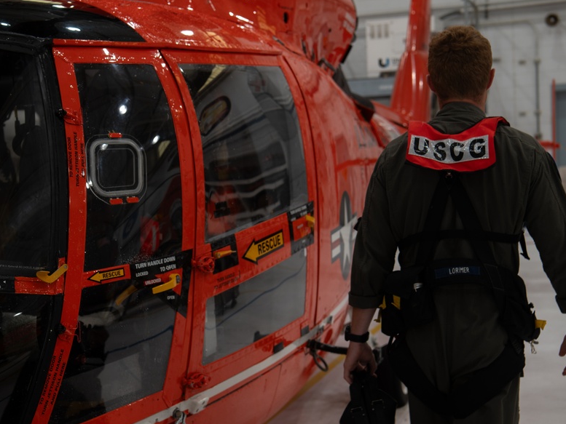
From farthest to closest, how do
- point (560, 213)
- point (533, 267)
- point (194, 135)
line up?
point (533, 267), point (194, 135), point (560, 213)

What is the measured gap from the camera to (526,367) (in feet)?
15.8

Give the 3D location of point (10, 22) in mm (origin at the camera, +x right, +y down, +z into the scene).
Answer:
(-836, -581, 1972)

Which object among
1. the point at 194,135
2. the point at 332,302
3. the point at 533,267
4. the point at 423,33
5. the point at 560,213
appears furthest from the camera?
the point at 533,267

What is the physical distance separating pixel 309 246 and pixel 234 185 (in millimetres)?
654

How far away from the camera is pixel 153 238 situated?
80.3 inches

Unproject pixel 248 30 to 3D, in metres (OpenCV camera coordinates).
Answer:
(-0.17, -0.88, 3.09)

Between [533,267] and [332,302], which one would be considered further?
[533,267]

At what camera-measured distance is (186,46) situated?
2.36m

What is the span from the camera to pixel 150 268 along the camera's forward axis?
2.02 m

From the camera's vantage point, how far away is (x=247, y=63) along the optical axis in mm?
2699

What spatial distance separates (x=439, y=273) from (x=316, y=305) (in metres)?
1.25

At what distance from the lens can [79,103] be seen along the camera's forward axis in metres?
1.94

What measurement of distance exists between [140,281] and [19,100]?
65cm

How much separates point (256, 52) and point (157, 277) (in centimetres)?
123

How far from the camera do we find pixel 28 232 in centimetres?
183

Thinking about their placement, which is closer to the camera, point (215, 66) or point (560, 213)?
point (560, 213)

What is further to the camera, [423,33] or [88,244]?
[423,33]

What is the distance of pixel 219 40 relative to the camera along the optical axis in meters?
2.63

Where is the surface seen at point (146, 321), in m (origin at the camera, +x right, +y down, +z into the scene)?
(-0.43, 0.35, 2.03)

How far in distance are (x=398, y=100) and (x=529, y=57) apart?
8273 millimetres

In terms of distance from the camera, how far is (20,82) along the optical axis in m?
1.90

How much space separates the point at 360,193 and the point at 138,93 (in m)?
2.03
